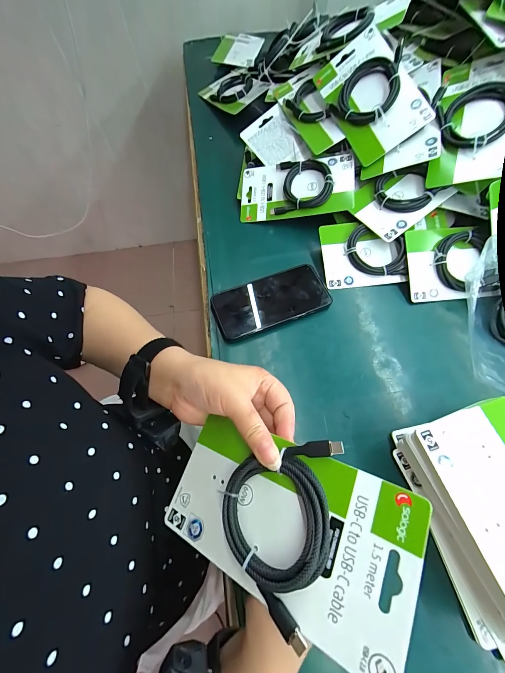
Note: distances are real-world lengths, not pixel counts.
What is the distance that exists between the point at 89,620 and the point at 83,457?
0.101 metres

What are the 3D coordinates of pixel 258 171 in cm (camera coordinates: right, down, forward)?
(1.0, -28.1, 48.2)

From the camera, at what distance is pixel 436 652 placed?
0.245 metres

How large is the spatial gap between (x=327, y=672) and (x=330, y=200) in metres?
0.537

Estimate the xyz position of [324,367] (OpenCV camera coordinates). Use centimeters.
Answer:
(9.2, 3.9, 35.9)

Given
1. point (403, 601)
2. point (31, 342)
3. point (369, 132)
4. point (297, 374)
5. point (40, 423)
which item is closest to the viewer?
point (403, 601)

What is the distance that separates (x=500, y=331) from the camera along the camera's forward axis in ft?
1.192

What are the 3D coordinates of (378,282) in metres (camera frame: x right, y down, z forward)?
(0.182, -0.078, 0.409)

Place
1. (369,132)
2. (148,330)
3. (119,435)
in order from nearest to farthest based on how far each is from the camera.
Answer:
(119,435), (148,330), (369,132)

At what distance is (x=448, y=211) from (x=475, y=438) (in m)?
0.327

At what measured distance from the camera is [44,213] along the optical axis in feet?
4.119

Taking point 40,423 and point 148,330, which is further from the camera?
point 148,330

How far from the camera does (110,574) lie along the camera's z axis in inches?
8.14

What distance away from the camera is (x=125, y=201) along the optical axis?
1.257 m

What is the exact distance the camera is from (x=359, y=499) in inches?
7.28

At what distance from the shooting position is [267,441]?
8.40 inches

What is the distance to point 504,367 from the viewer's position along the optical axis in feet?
1.108

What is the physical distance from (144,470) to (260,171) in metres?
0.475

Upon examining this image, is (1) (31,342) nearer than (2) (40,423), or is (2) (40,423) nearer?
(2) (40,423)

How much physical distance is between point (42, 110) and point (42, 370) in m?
1.268

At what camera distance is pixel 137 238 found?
1.414 meters

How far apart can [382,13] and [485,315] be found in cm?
51.0

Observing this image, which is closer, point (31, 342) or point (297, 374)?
point (31, 342)
